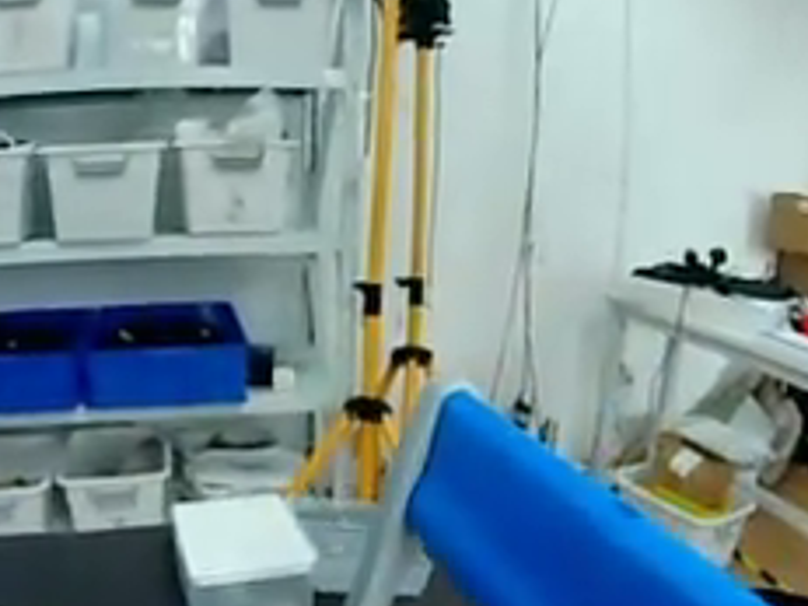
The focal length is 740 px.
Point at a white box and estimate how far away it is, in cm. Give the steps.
Location: (239, 551)
Endpoints: (180, 576), (314, 553)
Size in the image = √((314 − 180)² + (576 − 553)²) = 136 px
Real size ≈ 11.1 cm
Distance = focal length × real size ÷ size in the image = 740 × 11.1 ÷ 136 = 60.4 cm
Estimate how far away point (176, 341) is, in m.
2.070
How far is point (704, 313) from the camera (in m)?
2.006
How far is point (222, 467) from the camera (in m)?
2.056
